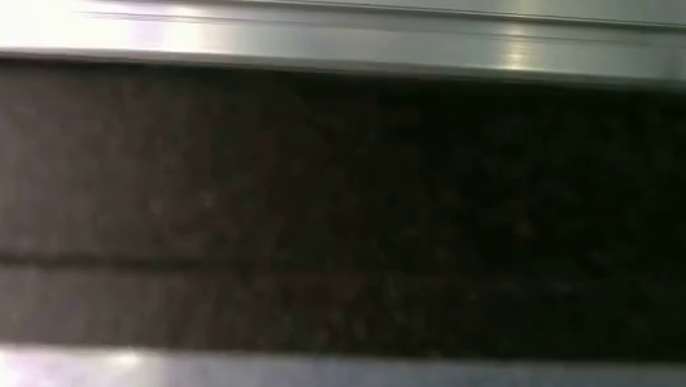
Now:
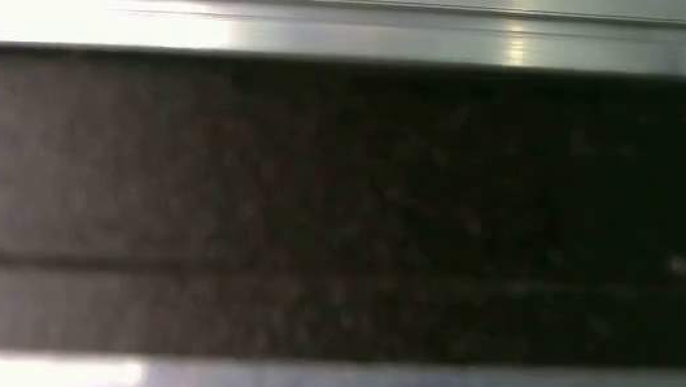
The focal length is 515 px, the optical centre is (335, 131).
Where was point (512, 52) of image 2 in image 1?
[514, 56]
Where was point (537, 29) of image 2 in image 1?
[538, 33]
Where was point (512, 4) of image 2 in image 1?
[514, 8]
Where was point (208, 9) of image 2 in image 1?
[213, 14]
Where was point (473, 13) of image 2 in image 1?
[476, 18]
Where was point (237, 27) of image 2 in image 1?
[242, 32]
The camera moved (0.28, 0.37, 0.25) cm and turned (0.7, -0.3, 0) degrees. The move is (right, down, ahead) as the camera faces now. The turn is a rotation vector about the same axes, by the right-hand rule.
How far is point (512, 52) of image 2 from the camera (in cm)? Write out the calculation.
In image 1: (514, 56)
Lens distortion: small
Corrected for the turn = (514, 56) rotated by (-0.7, 0.3, 0) degrees = (517, 62)
Parallax in y = 62 - 52 = 10 px
Pixels from centre = 62 - 131 = -69 px
Depth = (focal length * move down - pixels from centre * move ahead) / parallax = (515 * 0.37 - (-69) * 0.25) / 10 = (190.55 - (-17.25)) / 10 = 207.8 / 10 = 20.8 cm
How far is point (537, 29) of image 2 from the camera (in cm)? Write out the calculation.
In image 1: (538, 33)
Lens distortion: small
Corrected for the turn = (538, 33) rotated by (-0.7, 0.3, 0) degrees = (541, 39)
Parallax in y = 39 - 29 = 10 px
Pixels from centre = 39 - 131 = -92 px
Depth = (focal length * move down - pixels from centre * move ahead) / parallax = (515 * 0.37 - (-92) * 0.25) / 10 = (190.55 - (-23)) / 10 = 213.55 / 10 = 21.4 cm
